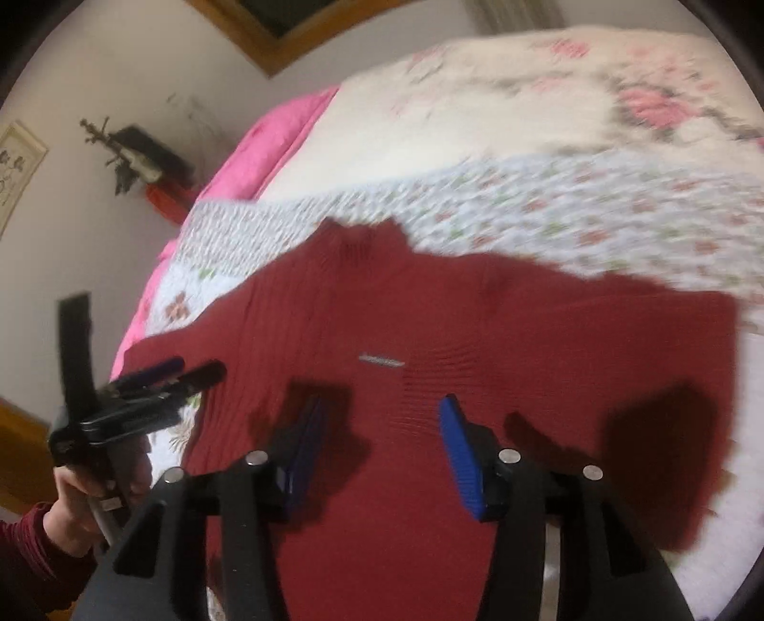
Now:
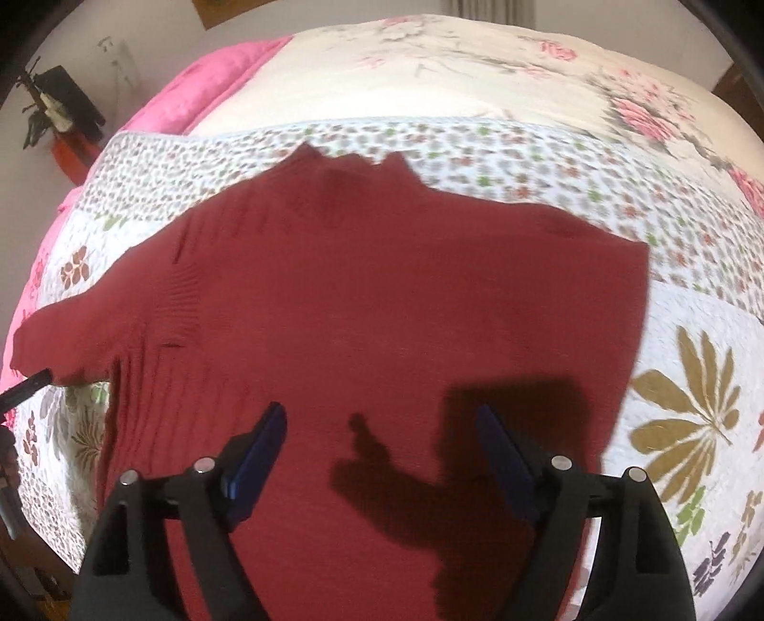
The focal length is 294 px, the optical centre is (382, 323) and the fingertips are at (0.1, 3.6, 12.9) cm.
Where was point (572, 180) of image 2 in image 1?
[531, 216]
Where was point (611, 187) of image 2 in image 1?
[575, 212]
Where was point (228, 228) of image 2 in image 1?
[281, 288]
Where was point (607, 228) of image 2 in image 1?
[555, 264]
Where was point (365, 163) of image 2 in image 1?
[368, 231]
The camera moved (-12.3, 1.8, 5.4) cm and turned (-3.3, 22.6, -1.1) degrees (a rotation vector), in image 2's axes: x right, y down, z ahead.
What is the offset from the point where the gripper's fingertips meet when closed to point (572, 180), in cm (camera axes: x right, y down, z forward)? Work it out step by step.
Match in image 1: (531, 216)
Lens distortion: too large to triangulate
Depth ≈ 18.9 cm
Right of the camera ≈ 16.2 cm
Down from the camera ≈ -12.1 cm
From the fingertips = (right, down, depth) − fingertips = (16.2, -12.1, 18.9) − (0.1, 3.6, 12.9) = (16.1, -15.7, 6.0) cm
Would the fingertips close on that exact spot? no
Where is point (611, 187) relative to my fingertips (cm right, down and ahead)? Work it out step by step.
Match in image 1: (575, 212)
Lens distortion: too large to triangulate
Depth ≈ 17.4 cm
Right of the camera ≈ 19.8 cm
Down from the camera ≈ -11.7 cm
From the fingertips = (right, down, depth) − fingertips = (19.8, -11.7, 17.4) − (0.1, 3.6, 12.9) = (19.7, -15.3, 4.5) cm
Would the fingertips close on that exact spot? no
